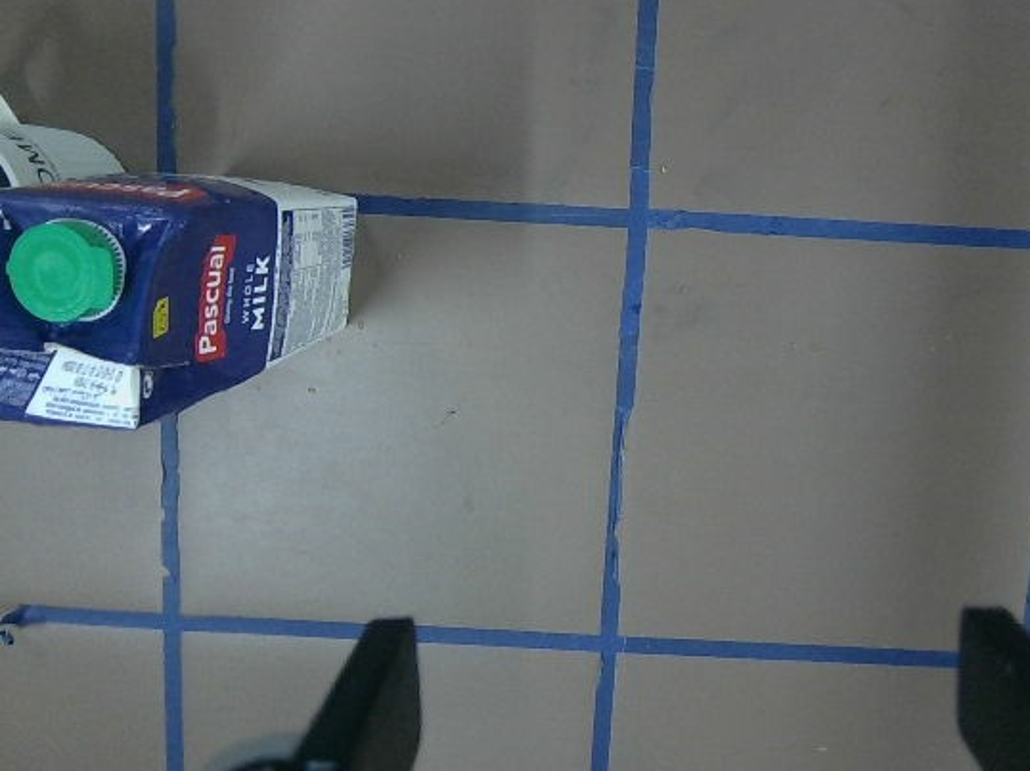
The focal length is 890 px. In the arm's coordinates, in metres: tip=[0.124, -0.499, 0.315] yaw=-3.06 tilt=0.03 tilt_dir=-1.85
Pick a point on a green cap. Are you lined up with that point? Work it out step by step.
Green cap: at (66, 264)
Where the gripper would land: (634, 369)
Gap right in the picture ≈ -0.178 m
Gap up in the picture ≈ 0.067 m
Picture right, in the arm's axes = (cos(yaw), sin(yaw)) = (cos(-3.06), sin(-3.06)) = (-0.997, -0.082)
Picture up, in the arm's axes = (-sin(yaw), cos(yaw)) = (0.082, -0.997)
Move = gap right × picture right + gap up × picture up = -0.178 × (-0.997, -0.082) + 0.067 × (0.082, -0.997) = (0.183, -0.052) m
New position = tip + move = (0.124, -0.499) + (0.183, -0.052) = (0.307, -0.551) m
Length of the move = √(0.183² + (-0.052)²) = 0.190 m
Lined up (within 0.02 m)? 0.190 ≥ 0.02, so no
